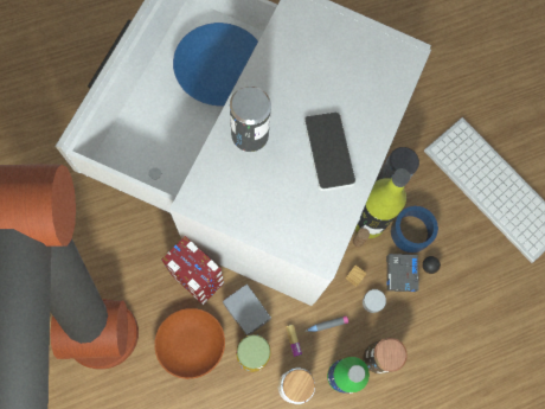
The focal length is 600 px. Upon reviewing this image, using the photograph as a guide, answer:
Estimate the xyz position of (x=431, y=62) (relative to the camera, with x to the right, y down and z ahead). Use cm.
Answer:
(39.5, -35.2, 148.7)

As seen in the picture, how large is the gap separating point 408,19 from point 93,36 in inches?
30.22

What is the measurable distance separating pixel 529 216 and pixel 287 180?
2.116ft

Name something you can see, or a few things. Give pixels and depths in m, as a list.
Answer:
- can (250, 119): 0.956 m
- bowl (190, 344): 1.254 m
- block (247, 310): 1.236 m
- keyboard (497, 190): 1.374 m

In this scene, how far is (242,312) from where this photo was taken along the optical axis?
1234 millimetres

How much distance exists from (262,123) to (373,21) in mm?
361

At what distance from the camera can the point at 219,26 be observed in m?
1.28

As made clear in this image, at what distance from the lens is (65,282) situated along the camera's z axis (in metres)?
0.92

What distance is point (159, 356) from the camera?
47.95 inches

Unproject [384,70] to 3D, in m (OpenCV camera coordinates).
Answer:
(0.211, -0.251, 1.132)

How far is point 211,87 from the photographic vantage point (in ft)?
4.12

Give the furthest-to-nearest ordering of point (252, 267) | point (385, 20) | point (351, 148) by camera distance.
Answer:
point (385, 20)
point (252, 267)
point (351, 148)

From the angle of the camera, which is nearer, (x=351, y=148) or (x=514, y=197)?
(x=351, y=148)

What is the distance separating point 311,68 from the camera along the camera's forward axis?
3.695 ft

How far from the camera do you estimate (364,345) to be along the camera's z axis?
127.1cm

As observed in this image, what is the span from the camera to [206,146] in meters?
1.07

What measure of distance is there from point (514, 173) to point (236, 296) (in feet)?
2.34

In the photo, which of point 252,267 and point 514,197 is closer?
point 252,267
